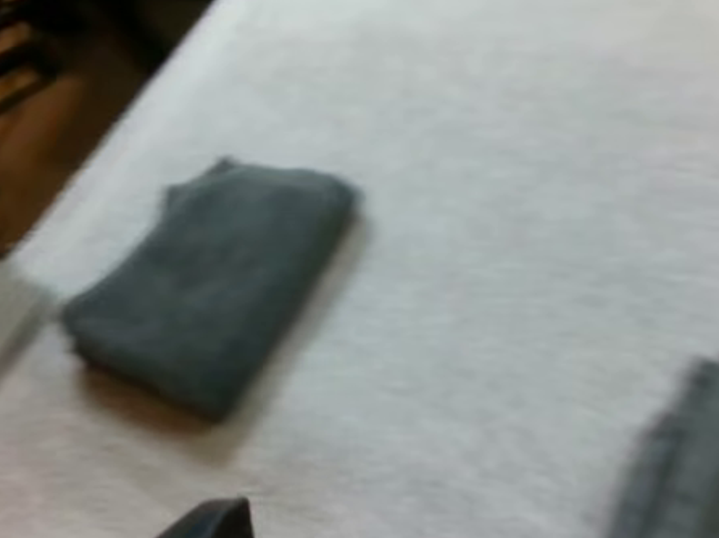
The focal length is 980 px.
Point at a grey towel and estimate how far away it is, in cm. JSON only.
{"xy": [187, 318], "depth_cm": 57.1}
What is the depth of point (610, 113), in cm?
55.5
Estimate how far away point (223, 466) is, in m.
0.536
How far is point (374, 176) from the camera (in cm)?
60.4
